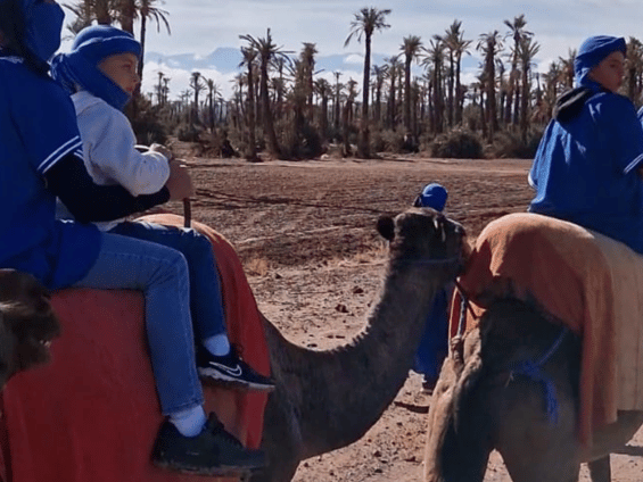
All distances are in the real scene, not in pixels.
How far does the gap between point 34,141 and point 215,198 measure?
2186 centimetres

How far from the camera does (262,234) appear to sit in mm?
18507

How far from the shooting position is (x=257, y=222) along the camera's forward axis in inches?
805

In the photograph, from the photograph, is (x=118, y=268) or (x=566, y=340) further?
(x=566, y=340)

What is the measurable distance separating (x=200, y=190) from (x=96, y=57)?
76.8ft

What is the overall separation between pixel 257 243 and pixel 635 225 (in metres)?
11.7

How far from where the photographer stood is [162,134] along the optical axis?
46737 mm

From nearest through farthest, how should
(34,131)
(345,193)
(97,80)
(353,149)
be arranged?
(34,131) → (97,80) → (345,193) → (353,149)

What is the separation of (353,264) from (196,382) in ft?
37.9

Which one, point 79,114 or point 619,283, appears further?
point 619,283

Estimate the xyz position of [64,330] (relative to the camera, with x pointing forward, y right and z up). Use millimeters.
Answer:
(3645, -846, -294)

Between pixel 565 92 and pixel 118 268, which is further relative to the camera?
pixel 565 92

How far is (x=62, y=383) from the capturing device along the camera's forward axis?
141 inches

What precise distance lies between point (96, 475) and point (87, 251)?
0.74 metres

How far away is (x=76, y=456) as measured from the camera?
359 cm

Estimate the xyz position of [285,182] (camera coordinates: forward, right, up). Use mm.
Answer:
(31155, -1029, 1659)

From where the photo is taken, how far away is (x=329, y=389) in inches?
191

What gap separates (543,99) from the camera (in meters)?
71.6

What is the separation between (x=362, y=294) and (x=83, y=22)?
26043 mm

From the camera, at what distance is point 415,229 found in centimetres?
513

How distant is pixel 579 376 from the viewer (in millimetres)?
5228

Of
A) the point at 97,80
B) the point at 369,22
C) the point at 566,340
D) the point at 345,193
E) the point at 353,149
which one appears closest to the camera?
the point at 97,80

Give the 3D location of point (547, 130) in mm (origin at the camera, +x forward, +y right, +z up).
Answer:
(5852, 1215, 596)
